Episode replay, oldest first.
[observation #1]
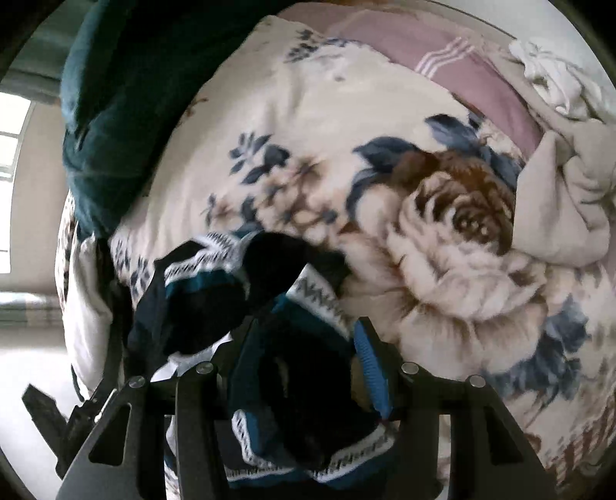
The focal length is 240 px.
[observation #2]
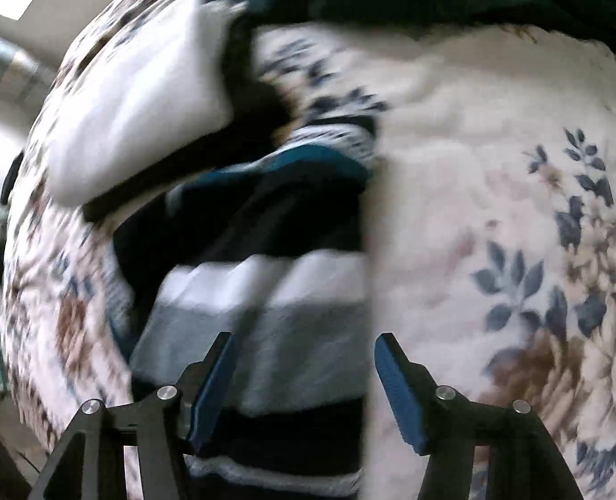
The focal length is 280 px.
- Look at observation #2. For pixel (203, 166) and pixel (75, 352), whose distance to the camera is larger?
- Pixel (75, 352)
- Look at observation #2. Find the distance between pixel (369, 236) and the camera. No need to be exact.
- 0.19 metres
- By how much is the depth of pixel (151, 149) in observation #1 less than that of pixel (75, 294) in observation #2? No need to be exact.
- 0.04 metres
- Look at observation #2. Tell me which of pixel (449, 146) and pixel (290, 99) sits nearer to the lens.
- Pixel (449, 146)
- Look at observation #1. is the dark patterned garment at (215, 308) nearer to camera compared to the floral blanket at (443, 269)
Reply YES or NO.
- NO
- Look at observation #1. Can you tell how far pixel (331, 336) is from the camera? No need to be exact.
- 0.14 metres
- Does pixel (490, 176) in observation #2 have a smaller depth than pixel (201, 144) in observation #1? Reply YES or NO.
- YES
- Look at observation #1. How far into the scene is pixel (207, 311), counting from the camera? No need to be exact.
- 0.20 metres
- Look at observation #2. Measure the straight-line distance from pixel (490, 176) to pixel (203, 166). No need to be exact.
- 0.25 metres
